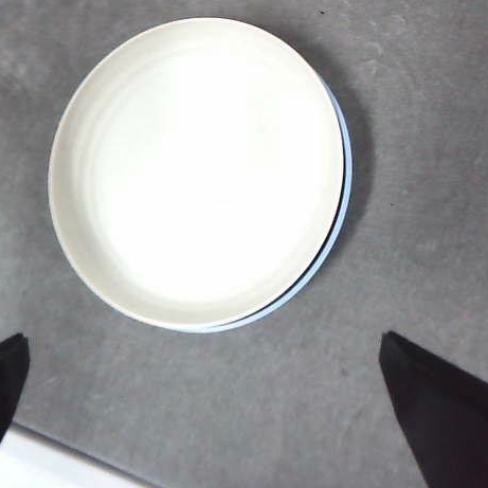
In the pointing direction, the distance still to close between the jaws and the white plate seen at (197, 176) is 9.0 in.
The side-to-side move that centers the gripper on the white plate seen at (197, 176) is 0.2 in left.
